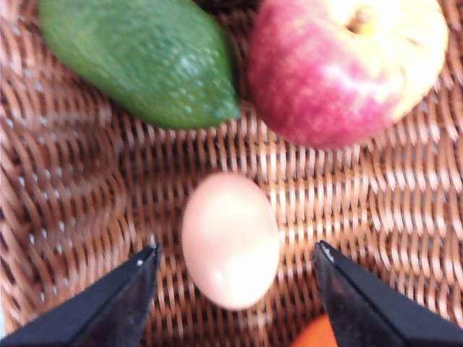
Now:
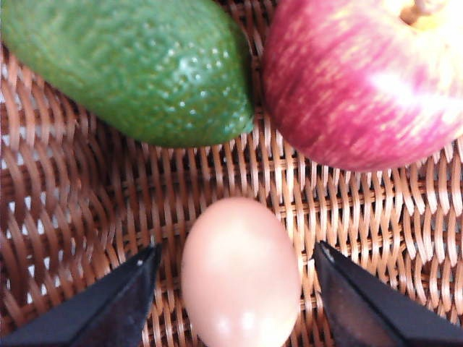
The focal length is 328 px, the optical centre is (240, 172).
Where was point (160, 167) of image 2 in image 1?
[164, 150]
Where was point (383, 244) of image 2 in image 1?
[352, 218]
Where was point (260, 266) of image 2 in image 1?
[244, 223]
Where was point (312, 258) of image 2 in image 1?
[292, 230]
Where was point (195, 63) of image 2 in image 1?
[193, 59]
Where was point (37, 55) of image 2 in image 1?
[75, 53]
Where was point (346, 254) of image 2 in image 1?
[322, 227]
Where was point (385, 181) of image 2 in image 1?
[353, 164]
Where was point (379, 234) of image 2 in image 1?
[349, 209]
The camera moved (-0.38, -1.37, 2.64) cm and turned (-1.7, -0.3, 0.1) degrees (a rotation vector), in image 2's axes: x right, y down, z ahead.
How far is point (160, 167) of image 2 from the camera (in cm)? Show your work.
In image 1: (164, 150)
Lens distortion: small
Corrected for the turn = (164, 150) rotated by (1.7, 0.3, -0.1) degrees = (166, 140)
Disparity in y = 140 - 167 = -27 px
Pixels from centre = 140 - 172 = -32 px
Depth = (focal length × move down - pixels from centre × move ahead) / disparity = (328 × (-1.37) - (-32) × 2.64) / (-27) = (-449.36 - (-84.48)) / (-27) = -364.88 / (-27) = 13.5 cm
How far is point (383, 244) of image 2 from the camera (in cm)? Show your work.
In image 1: (352, 218)
Lens distortion: small
Corrected for the turn = (352, 218) rotated by (1.7, 0.3, -0.1) degrees = (354, 208)
Disparity in y = 208 - 244 = -36 px
Pixels from centre = 208 - 172 = 36 px
Depth = (focal length × move down - pixels from centre × move ahead) / disparity = (328 × (-1.37) - 36 × 2.64) / (-36) = (-449.36 - 95.04) / (-36) = -544.4 / (-36) = 15.1 cm
